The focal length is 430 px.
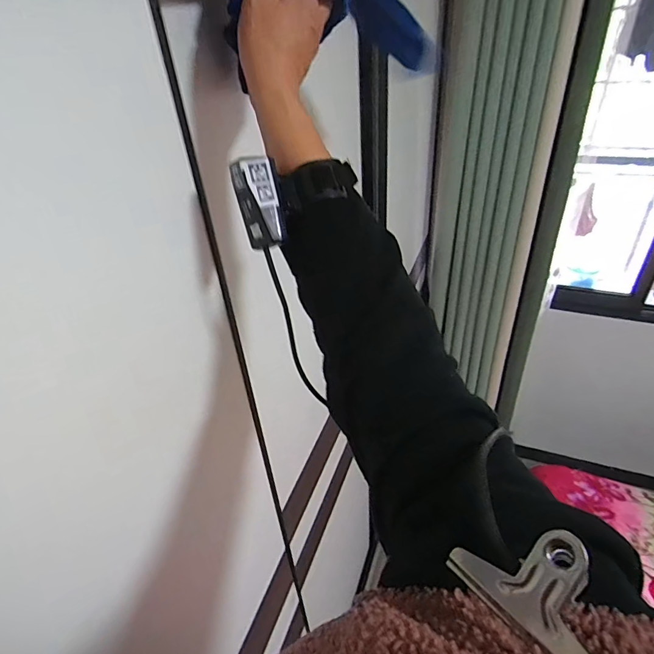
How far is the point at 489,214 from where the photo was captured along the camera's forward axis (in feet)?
4.56

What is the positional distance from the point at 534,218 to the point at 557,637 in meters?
1.39

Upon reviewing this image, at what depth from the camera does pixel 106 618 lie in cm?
36.1

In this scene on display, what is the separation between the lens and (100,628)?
356 mm

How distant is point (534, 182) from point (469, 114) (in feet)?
0.93

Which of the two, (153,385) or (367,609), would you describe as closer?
(367,609)

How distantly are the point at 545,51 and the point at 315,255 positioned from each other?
113.6 cm

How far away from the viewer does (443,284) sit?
5.320 ft

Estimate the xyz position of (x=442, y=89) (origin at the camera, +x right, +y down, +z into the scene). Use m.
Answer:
(0.372, -0.767, 1.392)

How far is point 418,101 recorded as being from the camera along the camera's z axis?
114.7 centimetres

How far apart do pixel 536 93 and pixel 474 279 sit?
610 millimetres

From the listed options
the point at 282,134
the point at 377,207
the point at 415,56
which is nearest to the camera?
the point at 282,134

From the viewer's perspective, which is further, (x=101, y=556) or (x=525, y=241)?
(x=525, y=241)

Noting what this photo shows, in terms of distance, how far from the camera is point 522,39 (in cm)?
109.4

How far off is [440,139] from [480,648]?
1537 millimetres

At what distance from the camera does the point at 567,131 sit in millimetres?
1180

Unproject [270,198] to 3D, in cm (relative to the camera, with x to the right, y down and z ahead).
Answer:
(-4.5, -10.2, 34.2)

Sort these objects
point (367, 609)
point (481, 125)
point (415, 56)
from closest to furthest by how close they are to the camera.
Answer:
point (367, 609)
point (415, 56)
point (481, 125)

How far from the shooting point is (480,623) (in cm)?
17.8

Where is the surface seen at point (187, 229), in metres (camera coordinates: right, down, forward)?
(-0.125, -0.087, 0.386)

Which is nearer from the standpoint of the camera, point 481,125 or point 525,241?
point 481,125

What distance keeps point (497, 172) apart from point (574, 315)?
783 millimetres

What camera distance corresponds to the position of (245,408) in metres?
0.52
